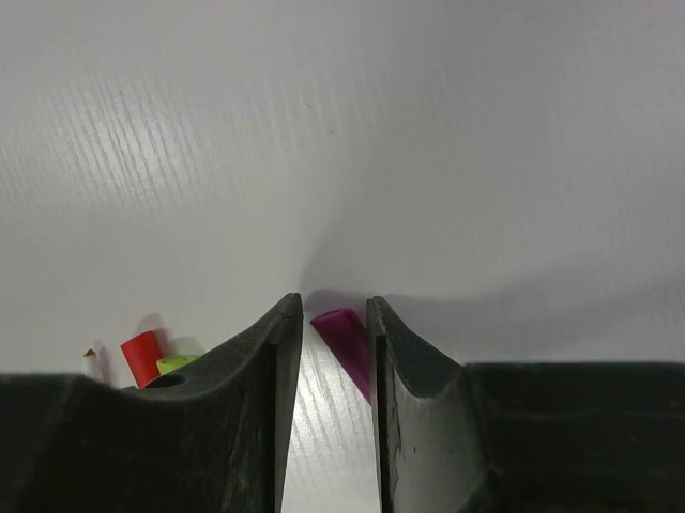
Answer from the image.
<question>Copying the photo's arrangement of the magenta cap near column 340, row 328 and the red cap near column 141, row 350 onto a shelf, which side would the red cap near column 141, row 350 occupy, left or right?</question>
<answer>left</answer>
<question>From the camera's view, to catch the magenta cap near column 340, row 328 before it topples sideways into the red cap near column 141, row 350, put the support on its left or right side?</question>
<answer>left</answer>
